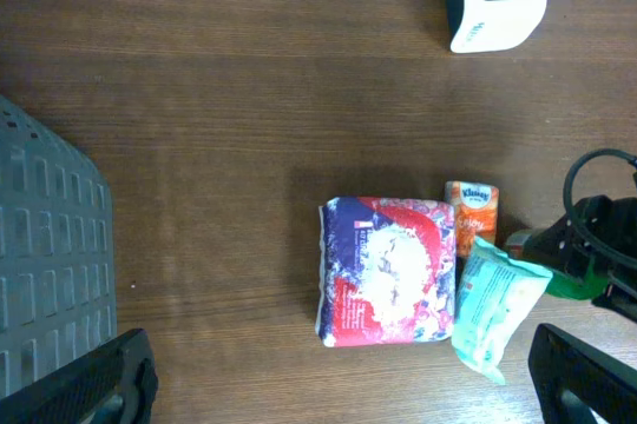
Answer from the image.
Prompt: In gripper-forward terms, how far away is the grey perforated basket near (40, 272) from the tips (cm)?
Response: approx. 12.5cm

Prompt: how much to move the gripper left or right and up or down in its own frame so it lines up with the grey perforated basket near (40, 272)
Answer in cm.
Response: left 19.0cm / down 6.6cm

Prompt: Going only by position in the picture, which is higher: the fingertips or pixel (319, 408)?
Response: the fingertips

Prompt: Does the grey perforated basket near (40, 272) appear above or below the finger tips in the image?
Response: above

